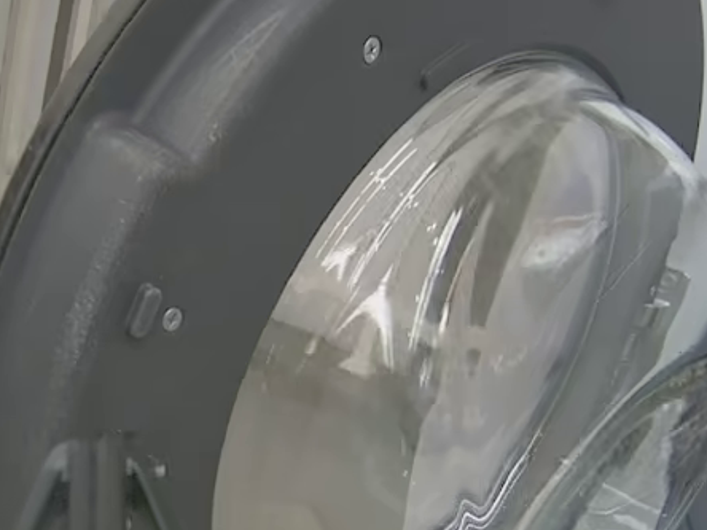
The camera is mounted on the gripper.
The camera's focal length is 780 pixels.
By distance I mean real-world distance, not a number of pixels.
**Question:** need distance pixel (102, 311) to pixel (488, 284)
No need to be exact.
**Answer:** Roughly 13 centimetres.

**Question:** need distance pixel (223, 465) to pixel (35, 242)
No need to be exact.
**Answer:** Roughly 11 centimetres.

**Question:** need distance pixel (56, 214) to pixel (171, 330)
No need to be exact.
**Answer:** Roughly 5 centimetres.

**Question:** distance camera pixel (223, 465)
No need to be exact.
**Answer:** Roughly 26 centimetres.

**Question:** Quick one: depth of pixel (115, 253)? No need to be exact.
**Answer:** Roughly 20 centimetres.

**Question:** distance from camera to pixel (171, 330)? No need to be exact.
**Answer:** Roughly 22 centimetres.

